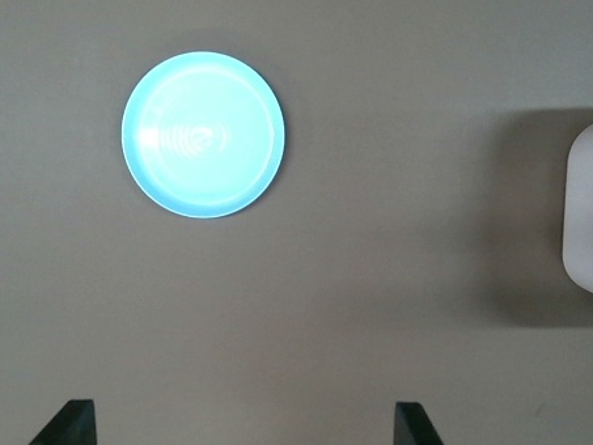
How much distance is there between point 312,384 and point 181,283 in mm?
203

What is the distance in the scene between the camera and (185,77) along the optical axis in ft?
1.906

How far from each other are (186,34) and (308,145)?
7.43 inches

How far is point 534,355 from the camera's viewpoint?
2.046 feet

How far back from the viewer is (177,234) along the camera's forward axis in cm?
60.2

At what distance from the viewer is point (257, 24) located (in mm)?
583

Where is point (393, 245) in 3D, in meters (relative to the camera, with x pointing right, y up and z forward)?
(0.114, -0.028, 0.608)

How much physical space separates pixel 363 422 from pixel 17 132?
1.791 ft

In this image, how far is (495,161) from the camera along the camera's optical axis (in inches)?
23.71

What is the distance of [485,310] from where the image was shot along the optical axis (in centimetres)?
61.7

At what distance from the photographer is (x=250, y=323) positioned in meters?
0.613

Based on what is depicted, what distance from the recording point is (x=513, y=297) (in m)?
0.617

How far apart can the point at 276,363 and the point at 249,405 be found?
6.4cm

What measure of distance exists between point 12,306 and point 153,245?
194mm

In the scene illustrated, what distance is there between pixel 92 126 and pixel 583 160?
55.0 cm

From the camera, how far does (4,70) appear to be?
0.581m

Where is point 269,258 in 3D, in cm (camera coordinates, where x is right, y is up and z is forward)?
(-3.3, -4.3, 60.6)

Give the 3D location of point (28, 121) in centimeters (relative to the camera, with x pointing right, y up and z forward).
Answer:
(-31.7, 12.0, 58.7)

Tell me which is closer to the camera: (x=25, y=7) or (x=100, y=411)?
(x=25, y=7)
